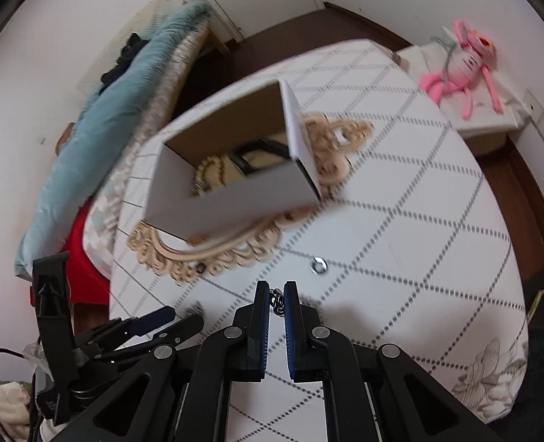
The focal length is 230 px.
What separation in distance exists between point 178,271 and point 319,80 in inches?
12.91

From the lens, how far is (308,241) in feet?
0.667

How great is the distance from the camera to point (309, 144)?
232 mm

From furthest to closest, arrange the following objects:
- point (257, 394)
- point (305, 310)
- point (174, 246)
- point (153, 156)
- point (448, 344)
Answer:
1. point (153, 156)
2. point (174, 246)
3. point (257, 394)
4. point (448, 344)
5. point (305, 310)

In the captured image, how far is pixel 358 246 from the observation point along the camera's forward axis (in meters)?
0.181

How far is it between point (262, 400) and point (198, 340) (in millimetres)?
96

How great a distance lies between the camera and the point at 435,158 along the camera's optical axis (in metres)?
0.173

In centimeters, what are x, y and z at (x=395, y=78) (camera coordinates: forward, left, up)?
(22.7, -16.5, 19.4)

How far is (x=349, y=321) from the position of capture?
16.2 centimetres

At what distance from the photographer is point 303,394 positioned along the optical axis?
0.150 metres

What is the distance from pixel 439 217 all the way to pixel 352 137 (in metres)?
0.123

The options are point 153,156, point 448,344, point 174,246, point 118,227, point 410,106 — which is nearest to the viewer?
point 448,344

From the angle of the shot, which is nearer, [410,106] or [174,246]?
[410,106]

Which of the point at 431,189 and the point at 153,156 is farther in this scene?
the point at 153,156

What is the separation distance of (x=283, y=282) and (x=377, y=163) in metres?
0.145

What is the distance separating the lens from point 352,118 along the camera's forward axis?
0.762ft

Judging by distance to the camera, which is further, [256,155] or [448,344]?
[256,155]

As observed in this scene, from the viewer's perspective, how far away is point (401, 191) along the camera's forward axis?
0.180 meters

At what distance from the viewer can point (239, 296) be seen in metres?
0.213

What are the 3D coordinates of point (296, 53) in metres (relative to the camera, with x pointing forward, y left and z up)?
(1.159, -0.148, 1.079)

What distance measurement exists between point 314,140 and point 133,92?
2.043 feet

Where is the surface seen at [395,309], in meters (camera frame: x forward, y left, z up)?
(0.149, -0.096, -0.068)

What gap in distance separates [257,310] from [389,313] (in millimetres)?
120
